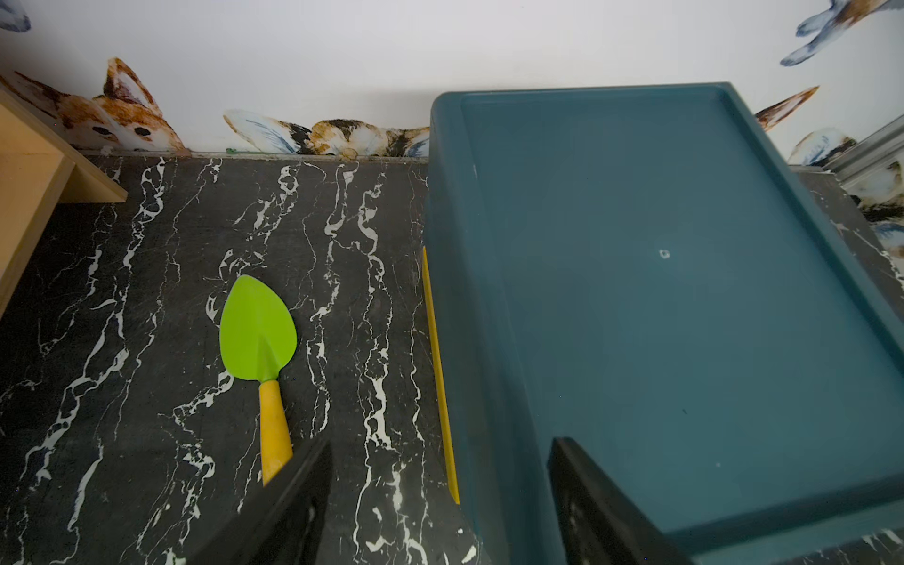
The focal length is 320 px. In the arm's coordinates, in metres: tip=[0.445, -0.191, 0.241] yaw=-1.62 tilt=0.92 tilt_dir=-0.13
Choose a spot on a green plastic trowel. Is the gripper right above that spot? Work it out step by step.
Green plastic trowel: pixel (257, 337)
Going straight down, the gripper lands at: (417, 442)
Offset right in the picture ≈ -0.166 m
Offset up in the picture ≈ 0.091 m
Picture right, in the arm's axes = (cos(yaw), sin(yaw)) = (cos(-1.62), sin(-1.62)) = (-0.049, -0.999)
Picture up, in the arm's axes = (-sin(yaw), cos(yaw)) = (0.999, -0.049)
Move = offset right * picture right + offset up * picture up = -0.166 * (-0.049, -0.999) + 0.091 * (0.999, -0.049) = (0.099, 0.161) m
Goal = tip + move = (0.445, -0.191) + (0.099, 0.161) = (0.544, -0.030) m
Length of the move = sqrt(0.099^2 + 0.161^2) = 0.189 m
Lined up (within 0.02 m)? 0.189 >= 0.02, so no
